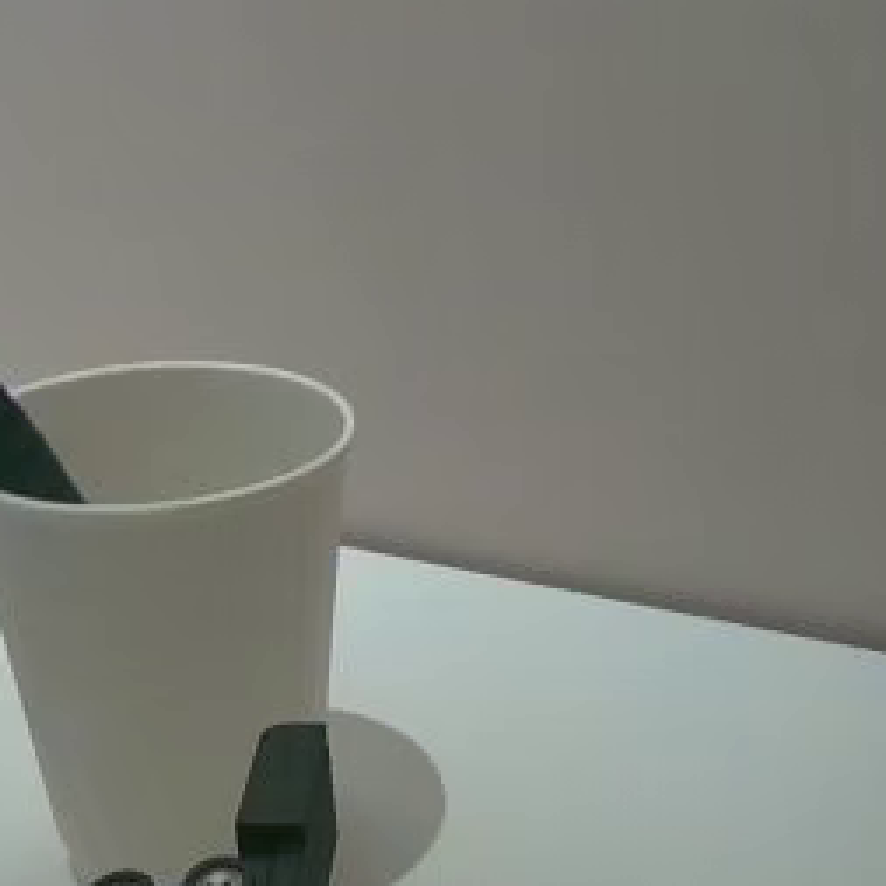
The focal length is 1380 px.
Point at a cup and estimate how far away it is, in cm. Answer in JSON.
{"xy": [162, 607], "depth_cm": 28.0}
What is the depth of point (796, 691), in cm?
42.3
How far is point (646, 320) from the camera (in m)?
0.437
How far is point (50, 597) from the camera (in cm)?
27.9
